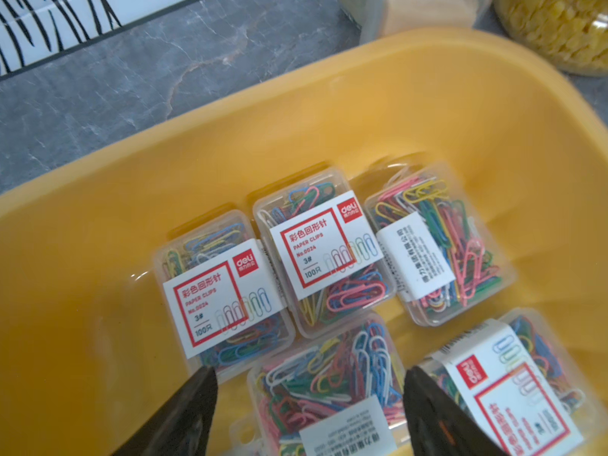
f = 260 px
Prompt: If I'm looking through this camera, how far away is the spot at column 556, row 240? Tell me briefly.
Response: Depth: 11.0 cm.

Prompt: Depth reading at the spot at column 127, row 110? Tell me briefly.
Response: Roughly 18.7 cm.

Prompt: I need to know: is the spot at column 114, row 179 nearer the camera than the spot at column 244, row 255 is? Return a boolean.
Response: true

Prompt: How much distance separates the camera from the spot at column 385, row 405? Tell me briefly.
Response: Depth: 10.7 cm.

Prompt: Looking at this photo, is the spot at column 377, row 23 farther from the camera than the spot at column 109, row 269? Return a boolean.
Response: false

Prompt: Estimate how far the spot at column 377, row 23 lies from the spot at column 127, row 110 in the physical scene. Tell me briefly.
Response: About 17.7 cm, straight-line.

